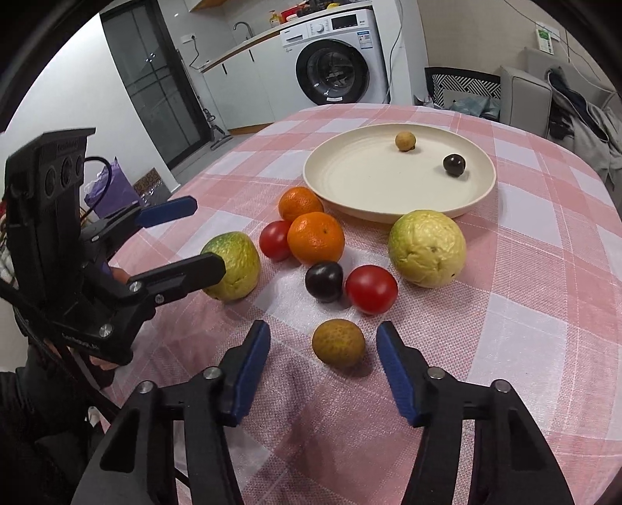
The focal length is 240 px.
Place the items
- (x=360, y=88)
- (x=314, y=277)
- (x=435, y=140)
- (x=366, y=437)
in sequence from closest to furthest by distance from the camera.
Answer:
(x=366, y=437), (x=314, y=277), (x=435, y=140), (x=360, y=88)

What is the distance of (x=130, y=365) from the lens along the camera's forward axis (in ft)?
0.520

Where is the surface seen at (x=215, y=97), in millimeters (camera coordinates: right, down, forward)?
(-1050, -1681, 1702)

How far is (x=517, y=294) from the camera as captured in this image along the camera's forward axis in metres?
0.122

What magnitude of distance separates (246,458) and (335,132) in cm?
41.8

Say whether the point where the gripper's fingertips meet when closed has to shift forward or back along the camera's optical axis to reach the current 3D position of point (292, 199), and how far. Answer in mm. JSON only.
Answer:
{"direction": "forward", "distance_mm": 48}

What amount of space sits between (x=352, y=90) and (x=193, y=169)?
1513 mm

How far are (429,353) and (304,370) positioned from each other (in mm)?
73

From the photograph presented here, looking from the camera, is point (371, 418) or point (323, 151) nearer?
point (371, 418)

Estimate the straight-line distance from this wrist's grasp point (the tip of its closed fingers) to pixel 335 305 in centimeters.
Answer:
3.0

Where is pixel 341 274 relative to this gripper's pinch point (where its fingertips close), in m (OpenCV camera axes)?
(0.010, -0.033, 0.016)

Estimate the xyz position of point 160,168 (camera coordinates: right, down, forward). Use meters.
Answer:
(-1.063, -0.660, 1.191)

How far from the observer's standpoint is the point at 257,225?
0.753ft

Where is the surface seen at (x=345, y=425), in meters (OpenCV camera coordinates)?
(0.012, 0.083, 0.107)

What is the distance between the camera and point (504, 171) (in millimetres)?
202

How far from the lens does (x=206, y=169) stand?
384mm

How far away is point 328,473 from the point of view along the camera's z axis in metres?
0.091

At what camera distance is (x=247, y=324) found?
16.0cm

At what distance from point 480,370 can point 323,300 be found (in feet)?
0.351

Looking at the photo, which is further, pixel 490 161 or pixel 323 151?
pixel 323 151

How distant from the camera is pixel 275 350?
14.4 cm

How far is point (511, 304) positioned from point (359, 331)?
0.349 feet

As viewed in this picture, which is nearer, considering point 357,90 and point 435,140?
point 435,140

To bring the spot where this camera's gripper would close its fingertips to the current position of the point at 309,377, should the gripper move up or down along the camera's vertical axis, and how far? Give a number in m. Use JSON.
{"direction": "down", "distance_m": 0.027}

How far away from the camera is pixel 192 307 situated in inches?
7.24

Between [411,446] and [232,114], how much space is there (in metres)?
2.500

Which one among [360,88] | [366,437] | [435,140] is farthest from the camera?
[360,88]
